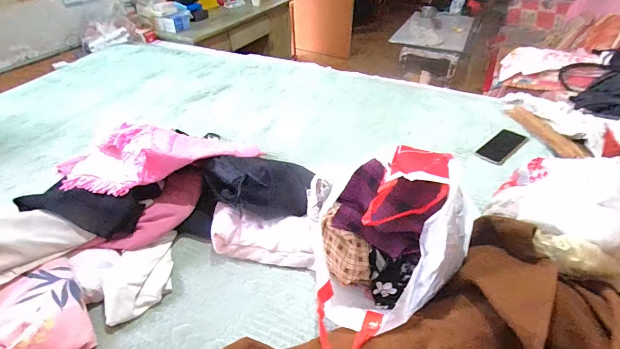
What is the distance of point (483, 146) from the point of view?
0.986m

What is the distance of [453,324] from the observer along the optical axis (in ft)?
1.694

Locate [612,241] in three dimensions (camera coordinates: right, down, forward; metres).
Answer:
(0.469, 0.104, 0.524)

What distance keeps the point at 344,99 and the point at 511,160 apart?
1.867ft

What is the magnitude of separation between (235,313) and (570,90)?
2100mm

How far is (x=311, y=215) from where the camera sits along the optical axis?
670 mm

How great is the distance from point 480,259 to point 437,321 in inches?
4.86

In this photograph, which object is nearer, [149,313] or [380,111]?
[149,313]

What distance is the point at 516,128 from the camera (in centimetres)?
101.9

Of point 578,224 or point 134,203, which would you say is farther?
point 134,203

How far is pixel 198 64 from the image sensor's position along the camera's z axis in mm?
1511

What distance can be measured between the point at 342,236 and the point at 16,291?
1.790ft

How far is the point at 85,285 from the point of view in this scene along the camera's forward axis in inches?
23.52

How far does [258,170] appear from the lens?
2.457 ft

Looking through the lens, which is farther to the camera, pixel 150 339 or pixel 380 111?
pixel 380 111

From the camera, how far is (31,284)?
1.867ft

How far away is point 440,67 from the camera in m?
2.605

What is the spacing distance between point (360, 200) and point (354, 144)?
446 millimetres

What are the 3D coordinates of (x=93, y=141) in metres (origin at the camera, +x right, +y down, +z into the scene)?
(-0.636, -0.096, 0.991)

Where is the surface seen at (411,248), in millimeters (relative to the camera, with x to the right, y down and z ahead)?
(168, 122, 558)

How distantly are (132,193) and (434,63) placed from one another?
98.86 inches

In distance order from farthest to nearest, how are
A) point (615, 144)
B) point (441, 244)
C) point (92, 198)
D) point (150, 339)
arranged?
1. point (615, 144)
2. point (92, 198)
3. point (150, 339)
4. point (441, 244)

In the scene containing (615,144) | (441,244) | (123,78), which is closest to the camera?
(441,244)
